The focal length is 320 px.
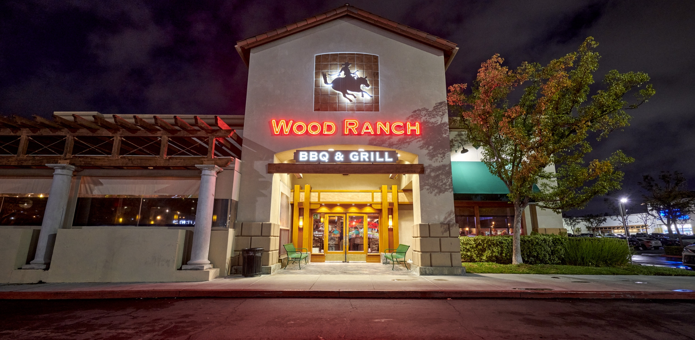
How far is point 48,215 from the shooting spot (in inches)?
431

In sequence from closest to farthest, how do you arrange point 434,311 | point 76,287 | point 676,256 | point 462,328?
point 462,328, point 434,311, point 76,287, point 676,256

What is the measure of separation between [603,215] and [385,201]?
283ft

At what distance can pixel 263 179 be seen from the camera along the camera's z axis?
12.5 metres

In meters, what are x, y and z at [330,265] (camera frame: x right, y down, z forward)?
(-0.83, 4.54, 15.50)

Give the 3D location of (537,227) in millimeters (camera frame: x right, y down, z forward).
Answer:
(9395, 2826, 16016)

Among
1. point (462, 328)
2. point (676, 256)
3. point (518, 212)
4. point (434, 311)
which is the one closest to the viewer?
point (462, 328)

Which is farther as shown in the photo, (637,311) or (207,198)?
(207,198)

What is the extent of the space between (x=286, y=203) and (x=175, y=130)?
20.8 ft

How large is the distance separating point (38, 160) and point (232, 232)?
726cm

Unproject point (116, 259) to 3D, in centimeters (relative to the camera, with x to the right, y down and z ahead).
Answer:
(-741, 286, 1041)

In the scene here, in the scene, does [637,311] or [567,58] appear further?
[567,58]

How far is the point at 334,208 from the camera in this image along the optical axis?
693 inches

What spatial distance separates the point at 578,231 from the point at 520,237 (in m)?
62.6

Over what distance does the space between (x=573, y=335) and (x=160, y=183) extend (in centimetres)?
1287

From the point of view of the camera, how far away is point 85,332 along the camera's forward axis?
17.4 feet

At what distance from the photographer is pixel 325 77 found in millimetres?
13727

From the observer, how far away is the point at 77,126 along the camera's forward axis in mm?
11375

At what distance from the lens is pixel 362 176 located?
1859 centimetres

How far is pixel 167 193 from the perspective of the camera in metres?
12.1

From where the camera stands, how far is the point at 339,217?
1780 cm

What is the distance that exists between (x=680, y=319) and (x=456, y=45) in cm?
1121

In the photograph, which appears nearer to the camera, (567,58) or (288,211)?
(567,58)
